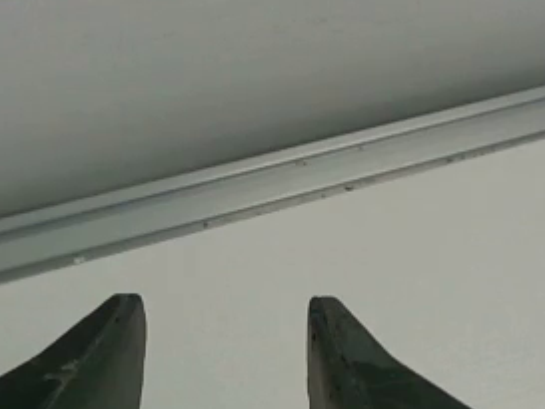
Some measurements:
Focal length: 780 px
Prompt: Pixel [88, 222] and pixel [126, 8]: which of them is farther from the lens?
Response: Pixel [88, 222]

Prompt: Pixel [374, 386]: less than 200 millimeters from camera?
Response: Yes

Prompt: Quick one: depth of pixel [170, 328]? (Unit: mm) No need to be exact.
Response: Roughly 494 millimeters

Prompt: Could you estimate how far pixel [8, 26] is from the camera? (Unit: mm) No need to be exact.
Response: Roughly 429 millimeters

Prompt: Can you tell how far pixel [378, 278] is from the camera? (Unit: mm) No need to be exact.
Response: Roughly 523 millimeters

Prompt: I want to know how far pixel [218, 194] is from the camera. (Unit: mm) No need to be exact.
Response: Roughly 570 millimeters

